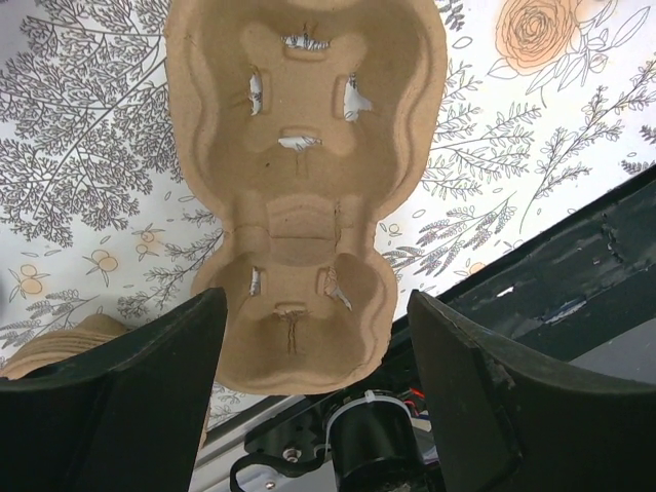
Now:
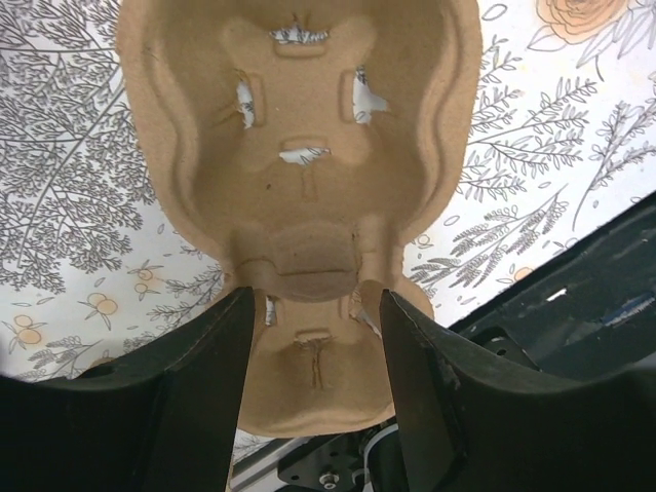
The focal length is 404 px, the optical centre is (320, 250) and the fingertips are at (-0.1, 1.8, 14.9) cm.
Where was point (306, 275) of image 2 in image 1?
[293, 239]
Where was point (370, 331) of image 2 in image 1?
[342, 305]
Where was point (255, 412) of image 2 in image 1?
[233, 369]
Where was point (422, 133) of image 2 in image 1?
[397, 128]
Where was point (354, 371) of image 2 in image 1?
[325, 341]
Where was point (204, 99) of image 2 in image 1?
[225, 83]
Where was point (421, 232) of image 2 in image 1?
[391, 213]
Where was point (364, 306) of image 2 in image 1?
[339, 283]
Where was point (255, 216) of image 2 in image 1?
[254, 186]
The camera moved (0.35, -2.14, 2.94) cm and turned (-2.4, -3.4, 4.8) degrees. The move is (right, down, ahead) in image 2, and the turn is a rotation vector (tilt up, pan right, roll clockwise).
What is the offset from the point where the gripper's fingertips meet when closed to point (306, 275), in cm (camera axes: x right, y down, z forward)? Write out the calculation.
Same point in image 1: (293, 239)
Lens distortion: small
With the camera's turn undone = (293, 239) rotated by (2.4, 3.4, -4.8) degrees = (315, 223)
Parallax in y = 223 − 275 = -52 px
Pixels from centre = 223 − 250 = -27 px
Depth = (focal length × move down − pixels from centre × move ahead) / parallax = (404 × (-2.14) − (-27) × 2.94) / (-52) = (-864.56 − (-79.38)) / (-52) = -785.18 / (-52) = 15.1 cm
Right of the camera = (x − centre x) × depth / focal length = (306 − 320) × 15.1 / 404 = -0.5 cm
Down from the camera = (y − centre y) × depth / focal length = (275 − 250) × 15.1 / 404 = 0.9 cm
Offset = (right, down, depth) − fingertips = (-0.5, 0.9, 15.1) − (-0.1, 1.8, 14.9) = (-0.4, -0.9, 0.2) cm
Between the fingers? maybe
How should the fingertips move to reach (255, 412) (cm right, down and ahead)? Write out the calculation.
Same point in image 1: (233, 369)
Lens distortion: small
With the camera's turn undone = (233, 369) rotated by (2.4, 3.4, -4.8) degrees = (268, 355)
Parallax in y = 355 − 412 = -57 px
Pixels from centre = 355 − 250 = 105 px
Depth = (focal length × move down − pixels from centre × move ahead) / parallax = (404 × (-2.14) − 105 × 2.94) / (-57) = (-864.56 − 308.7) / (-57) = -1173.26 / (-57) = 20.6 cm
Right of the camera = (x − centre x) × depth / focal length = (255 − 320) × 20.6 / 404 = -3.3 cm
Down from the camera = (y − centre y) × depth / focal length = (412 − 250) × 20.6 / 404 = 8.3 cm
Offset = (right, down, depth) − fingertips = (-3.3, 8.3, 20.6) − (-0.1, 1.8, 14.9) = (-3.2, 6.5, 5.7) cm
Between the fingers? no
